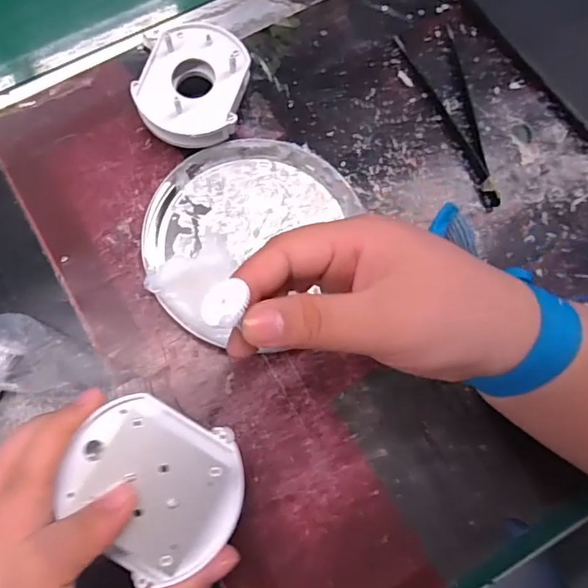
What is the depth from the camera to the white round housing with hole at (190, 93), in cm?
30.9
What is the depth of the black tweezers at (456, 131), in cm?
32.4
